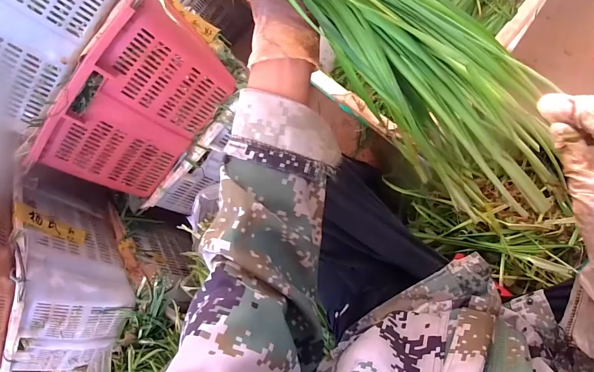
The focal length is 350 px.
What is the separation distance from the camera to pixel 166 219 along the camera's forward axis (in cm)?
106.5

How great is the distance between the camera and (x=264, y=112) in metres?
0.32

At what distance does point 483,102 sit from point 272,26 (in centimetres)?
20.0

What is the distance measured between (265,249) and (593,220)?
0.879ft

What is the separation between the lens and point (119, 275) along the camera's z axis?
73.6cm

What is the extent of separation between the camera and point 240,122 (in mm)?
322

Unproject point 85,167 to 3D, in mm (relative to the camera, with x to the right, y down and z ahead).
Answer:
(-475, -32, 675)

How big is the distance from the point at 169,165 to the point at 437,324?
71.6cm

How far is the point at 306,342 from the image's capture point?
31.0 cm

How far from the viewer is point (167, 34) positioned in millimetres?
597

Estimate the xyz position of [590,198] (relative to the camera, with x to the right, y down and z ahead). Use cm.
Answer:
(19.3, 1.3, 17.2)

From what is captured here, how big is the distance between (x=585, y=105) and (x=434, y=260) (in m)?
0.30

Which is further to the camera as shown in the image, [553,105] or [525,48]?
[525,48]

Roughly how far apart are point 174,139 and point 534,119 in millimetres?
733

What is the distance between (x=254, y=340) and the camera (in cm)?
24.7

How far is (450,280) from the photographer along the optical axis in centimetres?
41.5

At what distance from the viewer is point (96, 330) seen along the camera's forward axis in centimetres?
73.3

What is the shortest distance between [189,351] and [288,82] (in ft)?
0.79

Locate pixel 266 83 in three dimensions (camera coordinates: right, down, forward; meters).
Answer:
(-0.030, -0.095, 0.317)
